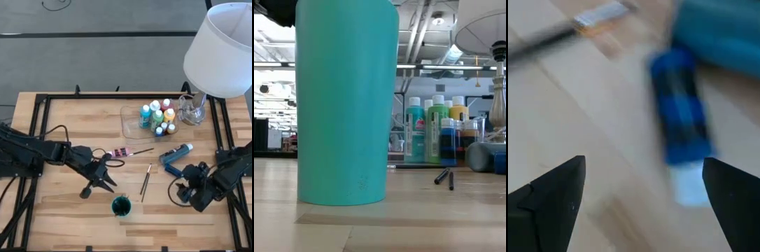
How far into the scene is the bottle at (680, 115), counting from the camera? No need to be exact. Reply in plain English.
The depth is 14 centimetres.
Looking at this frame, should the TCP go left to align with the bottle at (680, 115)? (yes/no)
No
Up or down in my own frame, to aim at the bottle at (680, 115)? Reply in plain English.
Nudge it up.
